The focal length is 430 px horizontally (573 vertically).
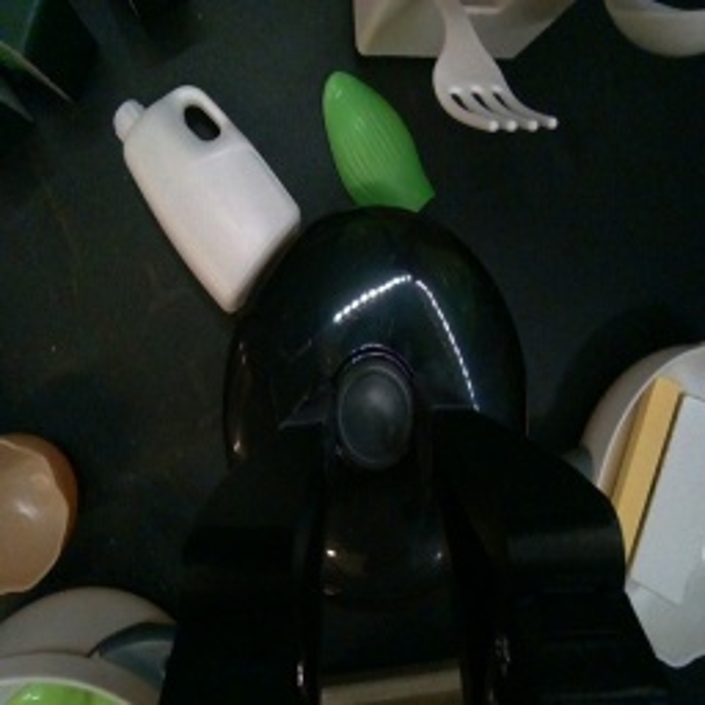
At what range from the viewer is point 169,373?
182 millimetres

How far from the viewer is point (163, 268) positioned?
0.179m

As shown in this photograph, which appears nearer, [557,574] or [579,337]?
[557,574]

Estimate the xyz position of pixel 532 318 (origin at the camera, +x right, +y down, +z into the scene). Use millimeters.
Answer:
(87, -12, 212)

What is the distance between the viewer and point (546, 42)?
20.3cm

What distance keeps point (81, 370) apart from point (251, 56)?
0.395ft

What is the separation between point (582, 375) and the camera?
8.58 inches

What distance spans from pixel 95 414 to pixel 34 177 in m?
0.074

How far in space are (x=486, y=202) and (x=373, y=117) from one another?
0.062 meters

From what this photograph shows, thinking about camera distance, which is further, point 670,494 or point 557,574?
point 670,494

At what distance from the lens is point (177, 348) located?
18.1 cm

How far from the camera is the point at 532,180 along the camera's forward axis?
0.207 m

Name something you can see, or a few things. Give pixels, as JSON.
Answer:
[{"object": "small white bottle", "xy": [205, 188]}, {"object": "pot lid", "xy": [359, 304]}]

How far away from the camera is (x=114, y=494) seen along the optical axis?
7.13 inches

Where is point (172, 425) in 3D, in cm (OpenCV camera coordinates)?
(-7.7, 2.4, 18.3)

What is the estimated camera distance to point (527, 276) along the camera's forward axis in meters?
0.210

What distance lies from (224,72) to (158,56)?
0.026 meters
